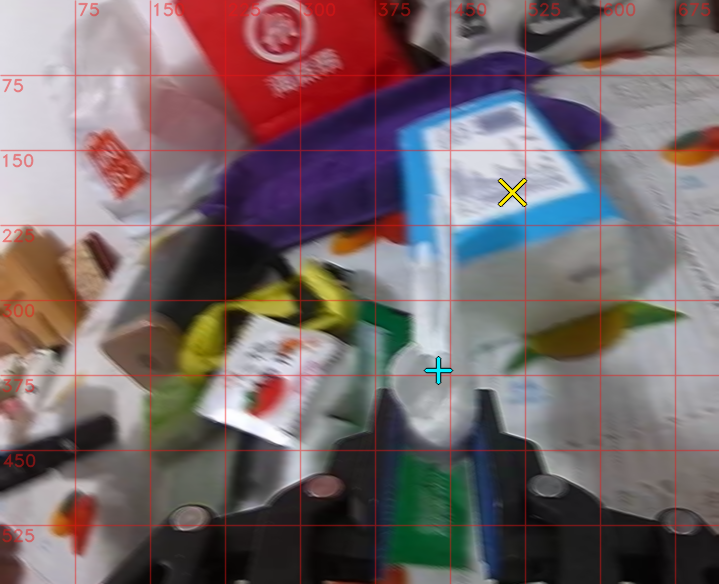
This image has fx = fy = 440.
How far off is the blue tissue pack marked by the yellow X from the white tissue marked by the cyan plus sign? The straight-line distance between the white tissue marked by the cyan plus sign and the blue tissue pack marked by the yellow X is 107 mm.
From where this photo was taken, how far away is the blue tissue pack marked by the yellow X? Looking through the camera, the blue tissue pack marked by the yellow X is about 179 mm away.
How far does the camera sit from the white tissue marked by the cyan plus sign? From the lens, the white tissue marked by the cyan plus sign is about 107 mm away.
